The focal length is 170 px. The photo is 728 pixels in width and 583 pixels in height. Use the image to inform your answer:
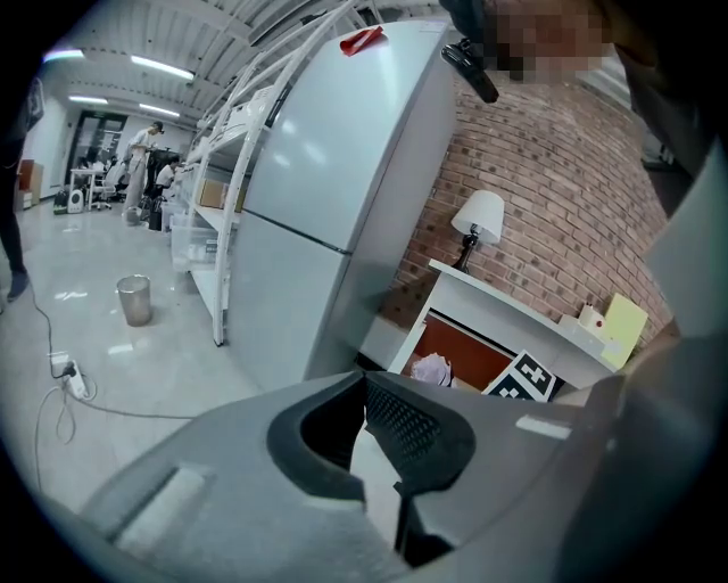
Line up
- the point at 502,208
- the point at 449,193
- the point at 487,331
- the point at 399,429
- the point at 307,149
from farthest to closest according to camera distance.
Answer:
the point at 449,193, the point at 502,208, the point at 307,149, the point at 487,331, the point at 399,429

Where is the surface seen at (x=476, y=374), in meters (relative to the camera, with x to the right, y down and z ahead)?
(0.263, 0.198, 0.340)

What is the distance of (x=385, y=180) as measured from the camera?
0.34 meters

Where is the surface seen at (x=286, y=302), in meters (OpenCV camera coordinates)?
(-0.214, 0.034, 0.448)

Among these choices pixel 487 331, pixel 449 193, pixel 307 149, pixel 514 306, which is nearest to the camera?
pixel 514 306

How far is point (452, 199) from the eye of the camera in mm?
748

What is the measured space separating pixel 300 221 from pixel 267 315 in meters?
0.31

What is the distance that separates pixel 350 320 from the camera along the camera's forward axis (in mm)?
581

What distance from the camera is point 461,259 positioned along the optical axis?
0.66 meters

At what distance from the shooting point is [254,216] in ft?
1.59

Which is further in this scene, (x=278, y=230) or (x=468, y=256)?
(x=468, y=256)

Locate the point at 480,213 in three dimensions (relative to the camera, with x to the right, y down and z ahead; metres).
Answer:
(0.439, -0.289, 0.547)

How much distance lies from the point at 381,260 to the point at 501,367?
1.502 ft

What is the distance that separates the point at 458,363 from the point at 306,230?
481 mm

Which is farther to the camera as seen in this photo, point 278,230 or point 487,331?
point 278,230

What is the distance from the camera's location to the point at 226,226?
530 millimetres

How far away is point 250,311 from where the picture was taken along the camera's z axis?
1.794ft

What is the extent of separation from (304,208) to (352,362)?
2.734 ft

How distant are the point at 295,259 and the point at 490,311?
454mm

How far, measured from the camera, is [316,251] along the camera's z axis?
0.38m

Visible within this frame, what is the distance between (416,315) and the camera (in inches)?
35.12

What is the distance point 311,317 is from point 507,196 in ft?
3.25

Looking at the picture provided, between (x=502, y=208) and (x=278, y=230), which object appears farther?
(x=502, y=208)
